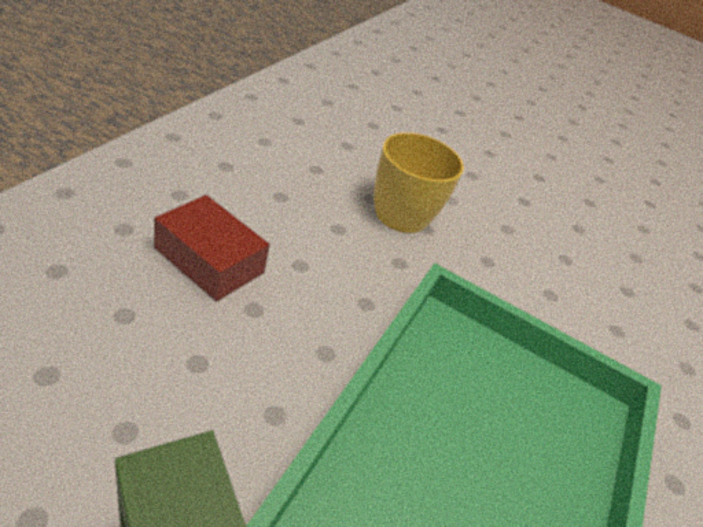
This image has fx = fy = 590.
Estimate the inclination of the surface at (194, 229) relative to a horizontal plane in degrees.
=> 0°
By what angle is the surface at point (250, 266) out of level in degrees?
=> 90°
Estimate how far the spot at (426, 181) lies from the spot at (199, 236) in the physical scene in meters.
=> 0.13 m
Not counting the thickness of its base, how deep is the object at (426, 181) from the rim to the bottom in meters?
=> 0.05 m
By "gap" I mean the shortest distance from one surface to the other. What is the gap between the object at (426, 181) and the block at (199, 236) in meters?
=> 0.09 m
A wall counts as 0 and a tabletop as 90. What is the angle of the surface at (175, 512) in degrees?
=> 90°
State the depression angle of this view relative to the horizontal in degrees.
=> 42°
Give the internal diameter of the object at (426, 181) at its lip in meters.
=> 0.05 m
